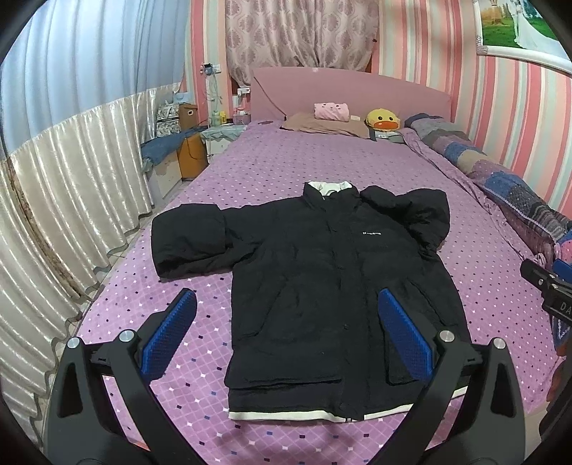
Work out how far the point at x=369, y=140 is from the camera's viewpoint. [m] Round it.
about 1.5 m

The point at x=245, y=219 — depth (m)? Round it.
about 0.6 m

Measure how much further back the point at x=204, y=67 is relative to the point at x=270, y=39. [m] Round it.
about 0.2 m

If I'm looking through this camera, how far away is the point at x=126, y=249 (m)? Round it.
about 1.3 m

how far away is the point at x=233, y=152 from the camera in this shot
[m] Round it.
about 1.2 m

